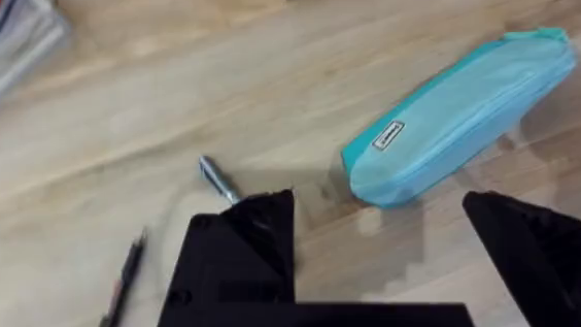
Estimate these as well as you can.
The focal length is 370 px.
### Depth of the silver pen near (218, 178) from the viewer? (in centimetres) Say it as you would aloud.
thirty-eight centimetres

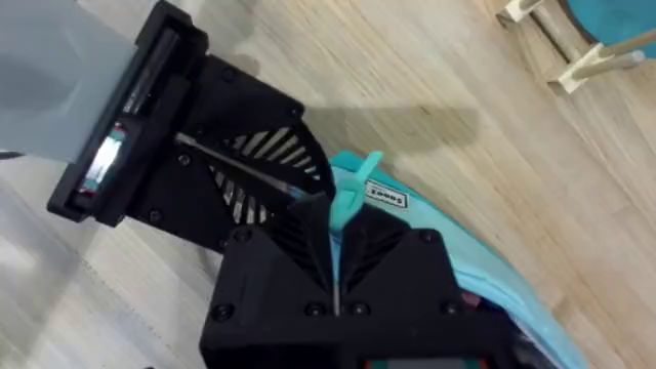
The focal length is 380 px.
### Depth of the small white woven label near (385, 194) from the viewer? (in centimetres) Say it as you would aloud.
twenty-three centimetres

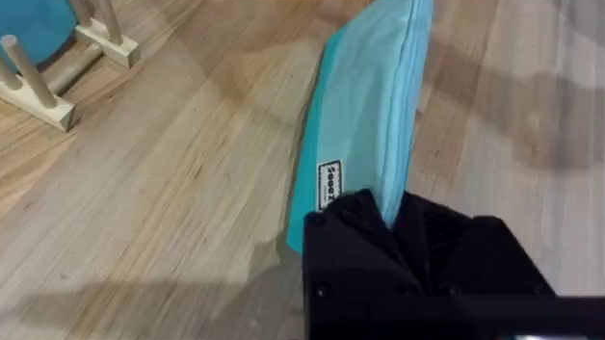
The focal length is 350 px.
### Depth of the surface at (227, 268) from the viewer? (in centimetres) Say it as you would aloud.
twenty-three centimetres

